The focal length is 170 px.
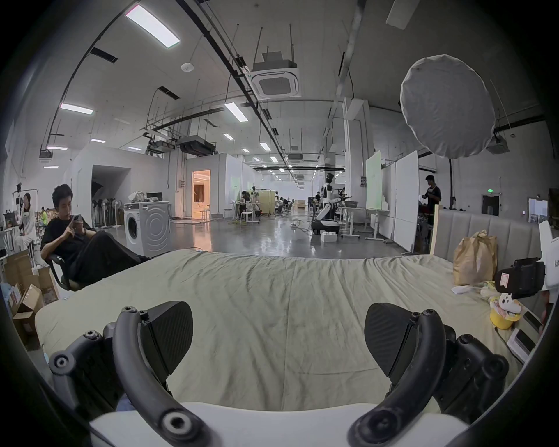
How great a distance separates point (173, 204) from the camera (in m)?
6.250

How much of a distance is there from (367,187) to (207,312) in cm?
477.6

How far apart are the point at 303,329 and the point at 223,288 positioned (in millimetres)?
364

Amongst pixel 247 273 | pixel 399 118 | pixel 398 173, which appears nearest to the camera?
pixel 247 273

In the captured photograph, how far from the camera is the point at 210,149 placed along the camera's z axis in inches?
250.06

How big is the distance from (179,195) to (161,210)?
5182mm

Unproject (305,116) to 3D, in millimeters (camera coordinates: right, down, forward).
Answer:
(1072, -4465, 5873)

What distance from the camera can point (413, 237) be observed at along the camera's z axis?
2.206 metres

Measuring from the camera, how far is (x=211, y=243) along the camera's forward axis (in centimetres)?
335.0

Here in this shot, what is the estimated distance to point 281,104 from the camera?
5.452m

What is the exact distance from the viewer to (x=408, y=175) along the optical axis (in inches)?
91.30

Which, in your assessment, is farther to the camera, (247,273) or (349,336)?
(247,273)

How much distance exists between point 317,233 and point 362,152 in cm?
375.2

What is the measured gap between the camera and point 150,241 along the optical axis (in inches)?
76.36

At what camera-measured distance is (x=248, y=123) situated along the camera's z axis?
6.062 meters

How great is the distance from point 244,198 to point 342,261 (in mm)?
5671

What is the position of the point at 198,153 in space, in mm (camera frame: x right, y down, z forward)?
(-3541, -3094, 6277)

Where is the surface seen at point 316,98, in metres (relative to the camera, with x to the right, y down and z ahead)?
(1.343, -4.560, 4.813)

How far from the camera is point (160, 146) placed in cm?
527.3

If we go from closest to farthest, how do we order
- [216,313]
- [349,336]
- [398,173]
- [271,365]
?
1. [271,365]
2. [349,336]
3. [216,313]
4. [398,173]

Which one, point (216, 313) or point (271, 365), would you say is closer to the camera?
point (271, 365)

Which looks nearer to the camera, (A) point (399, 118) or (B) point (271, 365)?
(B) point (271, 365)

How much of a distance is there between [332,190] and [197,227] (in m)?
4.274
